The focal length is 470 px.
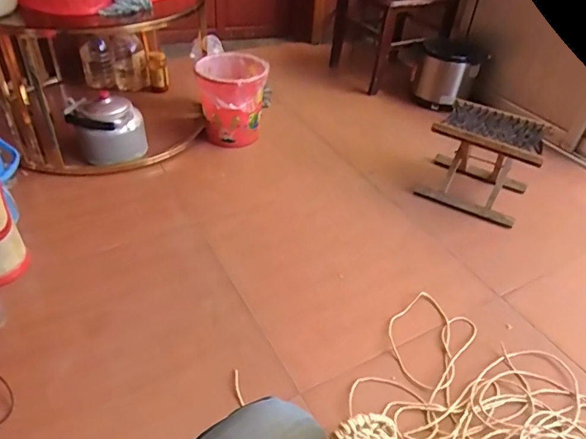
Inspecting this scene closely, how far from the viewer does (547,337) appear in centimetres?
109.7

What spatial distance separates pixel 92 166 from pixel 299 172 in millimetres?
643

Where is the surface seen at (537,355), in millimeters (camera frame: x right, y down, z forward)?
(550, 307, 1051)

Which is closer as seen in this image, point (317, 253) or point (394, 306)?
point (394, 306)

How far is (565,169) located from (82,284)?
1.577 metres

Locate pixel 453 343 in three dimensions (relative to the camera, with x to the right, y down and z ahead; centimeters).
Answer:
(36.4, 28.2, 106.3)

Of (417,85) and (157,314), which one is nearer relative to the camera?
(157,314)

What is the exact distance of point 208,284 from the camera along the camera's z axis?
1187 mm

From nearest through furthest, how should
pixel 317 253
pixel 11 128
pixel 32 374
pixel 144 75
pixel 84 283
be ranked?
pixel 32 374
pixel 84 283
pixel 317 253
pixel 11 128
pixel 144 75

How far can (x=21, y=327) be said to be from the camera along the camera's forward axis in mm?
1015

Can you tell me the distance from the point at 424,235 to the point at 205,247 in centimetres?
62.5

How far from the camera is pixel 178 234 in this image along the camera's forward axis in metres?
1.273

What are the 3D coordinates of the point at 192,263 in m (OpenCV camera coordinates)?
(-0.263, 0.116, 1.224)

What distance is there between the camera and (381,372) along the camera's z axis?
1.004 m

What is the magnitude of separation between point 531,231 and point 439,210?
26.6 cm

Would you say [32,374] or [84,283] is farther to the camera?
[84,283]

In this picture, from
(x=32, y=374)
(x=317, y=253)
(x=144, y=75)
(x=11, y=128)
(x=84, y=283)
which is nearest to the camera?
(x=32, y=374)

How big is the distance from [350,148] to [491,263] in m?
0.668

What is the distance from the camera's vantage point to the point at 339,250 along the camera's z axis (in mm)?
1296

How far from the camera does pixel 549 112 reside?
1726 mm

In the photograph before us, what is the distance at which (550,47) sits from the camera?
65.99 inches

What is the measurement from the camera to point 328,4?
2.319 m

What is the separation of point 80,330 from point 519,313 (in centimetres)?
102.8
